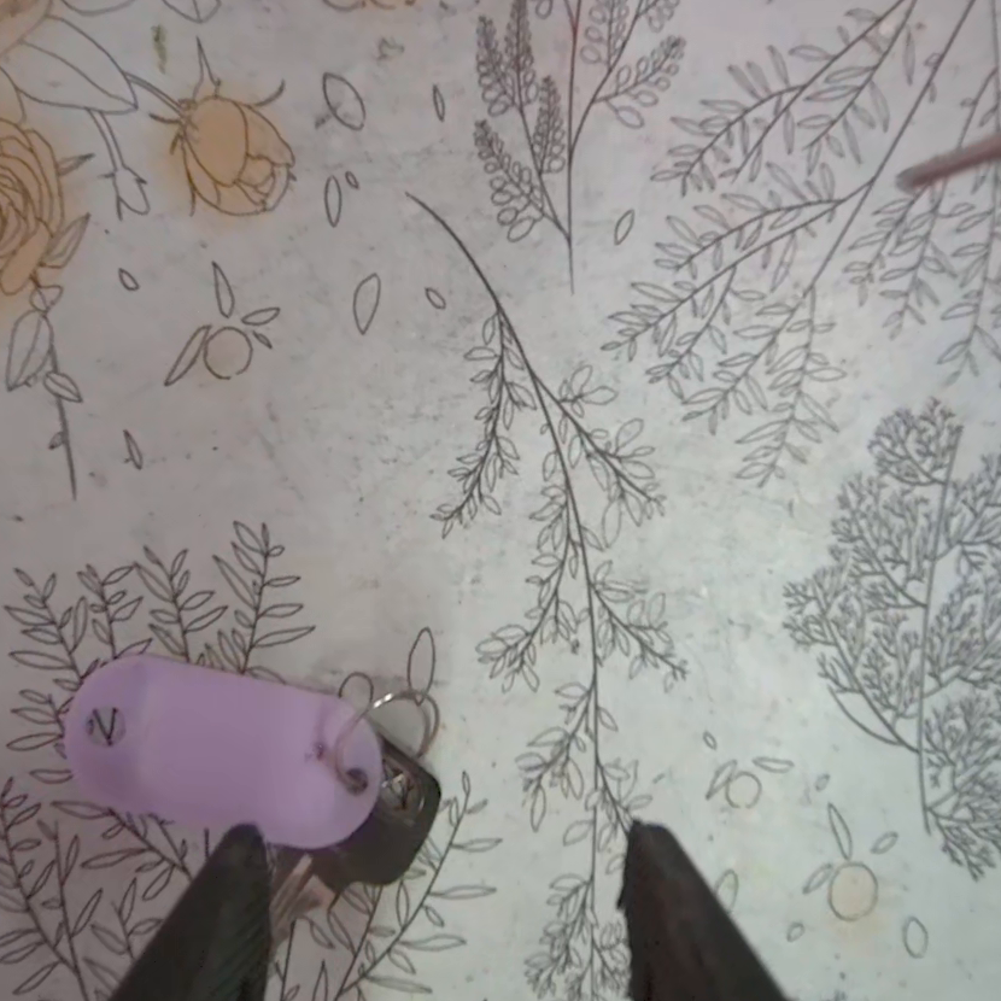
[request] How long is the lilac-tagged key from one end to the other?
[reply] 5.1 centimeters.
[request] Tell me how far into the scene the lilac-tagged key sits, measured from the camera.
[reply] 12.7 centimeters.
